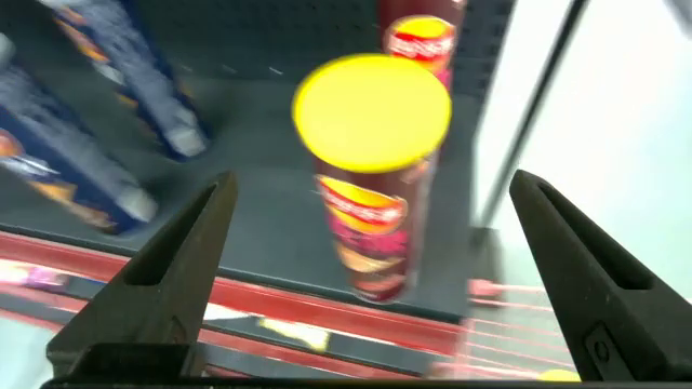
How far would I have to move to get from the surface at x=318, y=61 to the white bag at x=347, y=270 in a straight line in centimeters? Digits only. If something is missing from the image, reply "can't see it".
can't see it

Can you see a yellow lid? Write 1 for yes and 0 for no.
1

